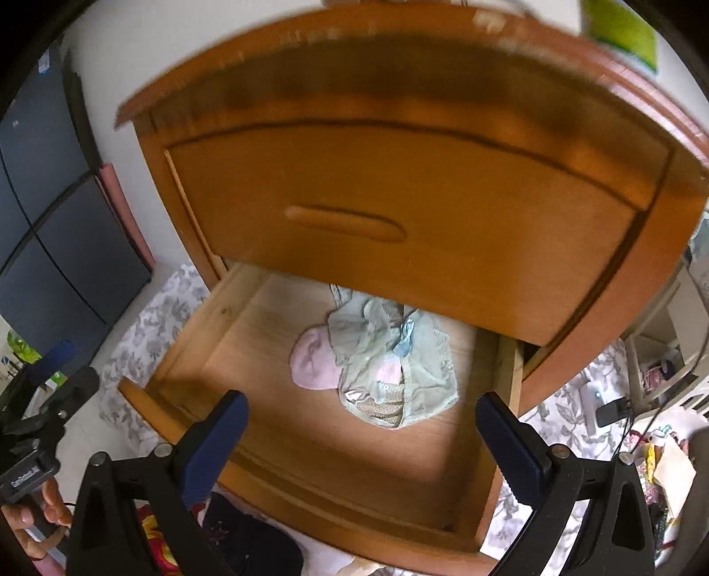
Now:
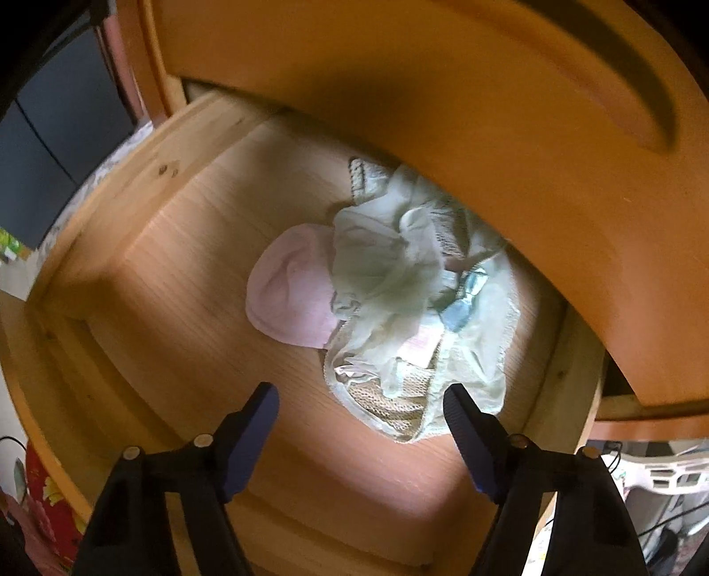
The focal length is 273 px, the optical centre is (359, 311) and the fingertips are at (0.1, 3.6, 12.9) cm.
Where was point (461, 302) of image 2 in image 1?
[404, 341]
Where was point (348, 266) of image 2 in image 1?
[339, 341]
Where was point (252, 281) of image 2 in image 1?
[292, 363]
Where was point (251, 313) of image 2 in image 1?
[295, 379]
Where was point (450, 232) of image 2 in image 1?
[395, 307]
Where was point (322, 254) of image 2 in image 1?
[325, 339]
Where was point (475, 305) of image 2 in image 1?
[412, 339]
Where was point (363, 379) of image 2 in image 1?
[363, 399]
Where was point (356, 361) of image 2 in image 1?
[353, 387]
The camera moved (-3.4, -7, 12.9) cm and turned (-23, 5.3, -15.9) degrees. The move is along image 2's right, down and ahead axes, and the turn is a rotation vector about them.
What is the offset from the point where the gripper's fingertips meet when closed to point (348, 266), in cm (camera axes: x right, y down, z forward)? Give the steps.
Match in image 1: (339, 341)
Lens distortion: small
With the camera's turn undone = (339, 341) rotated by (23, -5.3, 15.9) degrees = (320, 219)
Parallax in y = 219 - 266 = -47 px
Pixels from centre = 219 - 311 = -92 px
Depth = (focal length · move down - pixels from centre · move ahead) / parallax = (273 · (-7) - (-92) · 12.9) / (-47) = (-1911 - (-1186.8)) / (-47) = -724.2 / (-47) = 15.4 cm
Right of the camera = (x - centre x) · depth / focal length = (348 - 359) · 15.4 / 273 = -0.6 cm
Down from the camera = (y - centre y) · depth / focal length = (266 - 311) · 15.4 / 273 = -2.5 cm
From the fingertips = (right, down, depth) - fingertips = (-0.6, -2.5, 15.4) - (0.1, 3.6, 12.9) = (-0.7, -6.1, 2.5) cm
Between the fingers? no
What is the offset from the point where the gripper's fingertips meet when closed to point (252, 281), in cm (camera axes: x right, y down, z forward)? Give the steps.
Match in image 1: (292, 363)
Lens distortion: small
With the camera's turn undone = (292, 363) rotated by (23, -5.3, 15.9) degrees = (266, 228)
Parallax in y = 228 - 281 = -53 px
Pixels from centre = 228 - 311 = -83 px
Depth = (focal length · move down - pixels from centre · move ahead) / parallax = (273 · (-7) - (-83) · 12.9) / (-53) = (-1911 - (-1070.7)) / (-53) = -840.3 / (-53) = 15.9 cm
Right of the camera ≈ -6.6 cm
Down from the camera ≈ -1.9 cm
From the fingertips = (right, down, depth) - fingertips = (-6.6, -1.9, 15.9) - (0.1, 3.6, 12.9) = (-6.7, -5.5, 3.0) cm
Between the fingers? no
